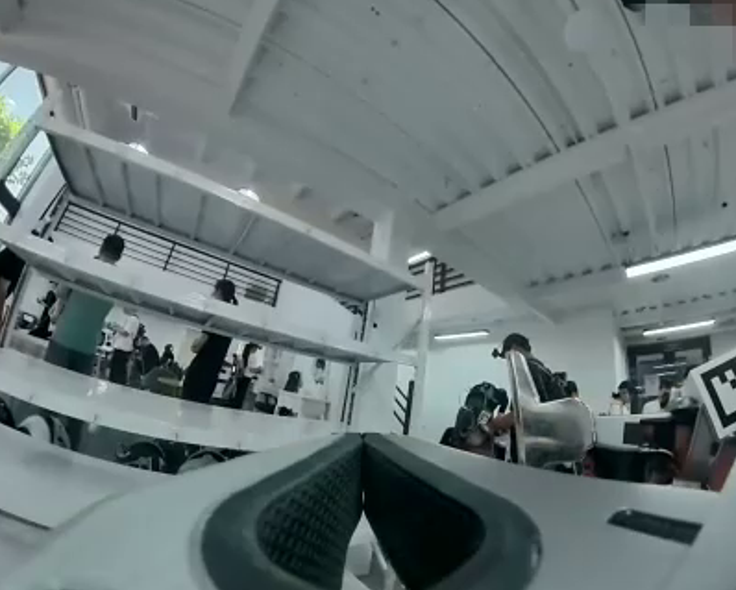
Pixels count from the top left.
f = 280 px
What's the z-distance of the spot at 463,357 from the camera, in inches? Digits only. 198.4
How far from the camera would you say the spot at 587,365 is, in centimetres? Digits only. 357.5
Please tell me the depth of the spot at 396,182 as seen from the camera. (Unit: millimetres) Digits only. 2275
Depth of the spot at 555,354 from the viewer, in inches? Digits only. 156.6
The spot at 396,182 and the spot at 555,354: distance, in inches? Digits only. 149.3
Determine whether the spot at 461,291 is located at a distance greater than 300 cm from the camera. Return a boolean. True
